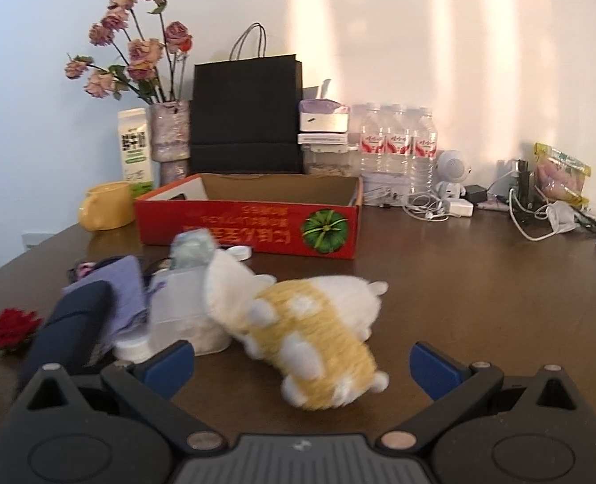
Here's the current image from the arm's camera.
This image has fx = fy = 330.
Q: If I'm looking through this camera, how far away is the plush toy at 311,336? Report lengths in mm.
A: approx. 193mm
Q: If I'm looking through this camera, how far away is the surface at 517,54? Report lengths in mm.
A: approx. 623mm
Q: If I'm looking through this camera, how far away is the surface at 565,307? Report lengths in mm.
A: approx. 302mm
Q: If I'm looking through this camera, how far away is the surface at 502,366? Report lengths in mm.
A: approx. 226mm
